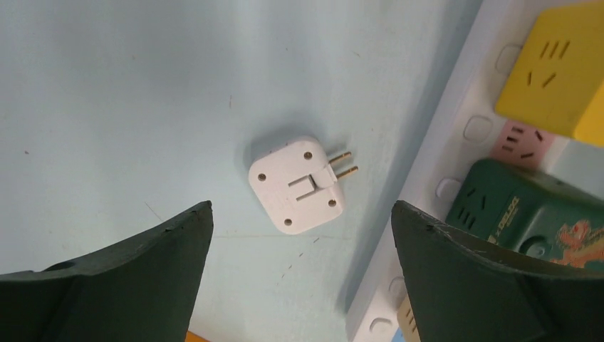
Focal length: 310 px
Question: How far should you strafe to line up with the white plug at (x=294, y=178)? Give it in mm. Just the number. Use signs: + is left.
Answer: 5

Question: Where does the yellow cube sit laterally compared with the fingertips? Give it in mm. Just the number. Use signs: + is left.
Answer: -117

